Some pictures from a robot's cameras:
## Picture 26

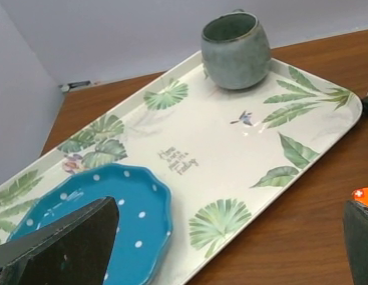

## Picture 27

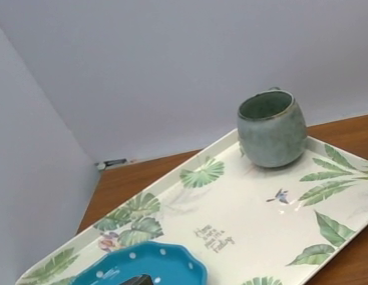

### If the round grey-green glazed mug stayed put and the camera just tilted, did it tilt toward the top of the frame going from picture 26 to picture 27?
yes

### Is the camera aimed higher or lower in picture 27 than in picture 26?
higher

